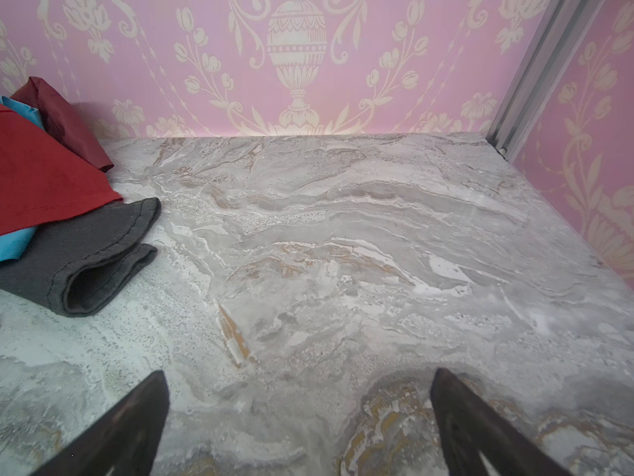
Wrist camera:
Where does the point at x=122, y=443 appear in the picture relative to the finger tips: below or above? below
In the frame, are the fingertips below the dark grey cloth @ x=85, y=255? yes
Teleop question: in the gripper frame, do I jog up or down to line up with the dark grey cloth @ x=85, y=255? down
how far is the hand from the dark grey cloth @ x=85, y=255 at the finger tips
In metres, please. 0.227 metres
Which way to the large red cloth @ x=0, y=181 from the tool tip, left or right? left
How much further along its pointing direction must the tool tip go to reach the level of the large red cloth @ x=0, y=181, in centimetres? 20.5 centimetres
